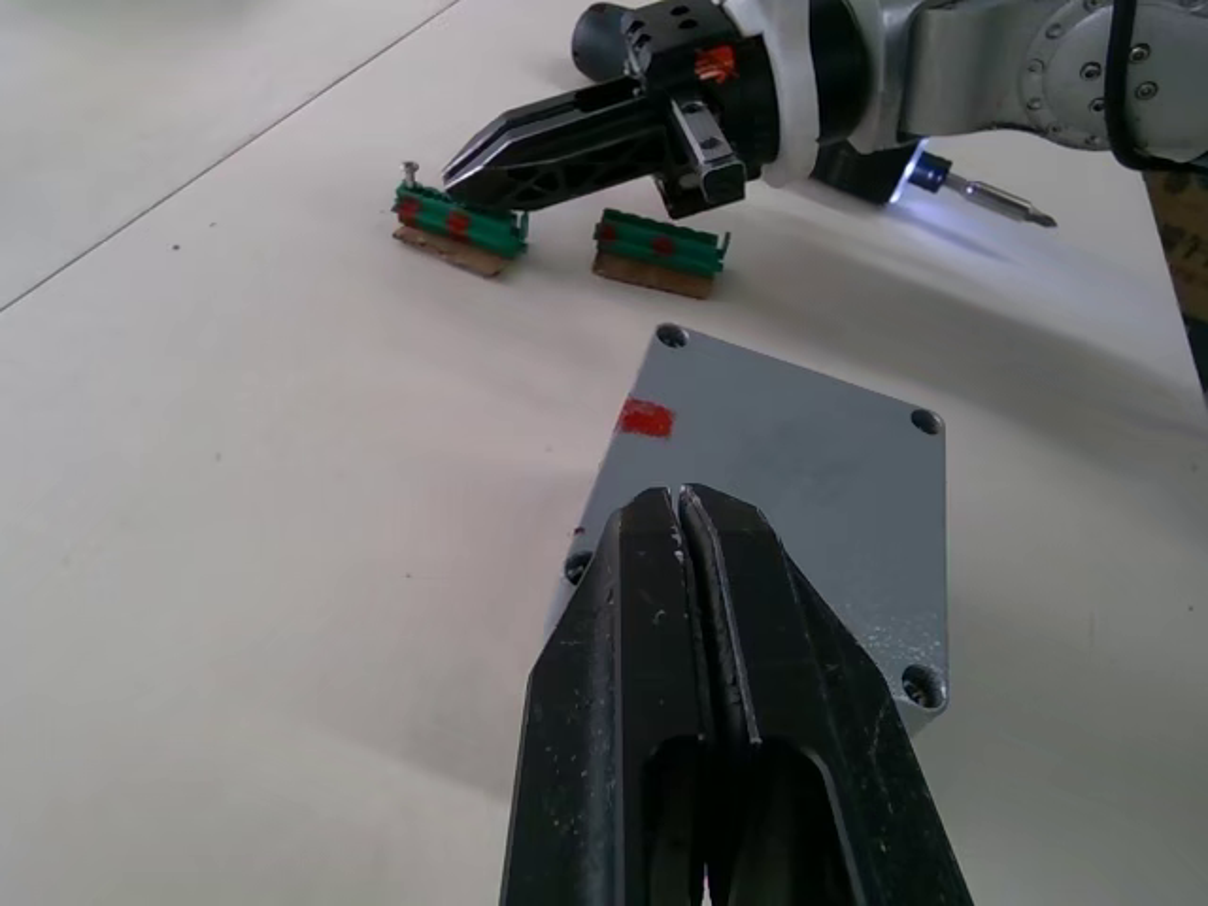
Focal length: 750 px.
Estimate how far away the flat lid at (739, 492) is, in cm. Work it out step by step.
True size ≈ 7.1 cm
Edge pixels: (610, 436), (946, 582)
Apparent size = √((946 − 610)² + (582 − 436)²) = 366 px
Depth = focal length × true size / apparent size = 750 × 7.1 / 366 = 14.5 cm
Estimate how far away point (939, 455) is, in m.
0.165
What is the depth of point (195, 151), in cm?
28.1
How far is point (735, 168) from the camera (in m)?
0.211
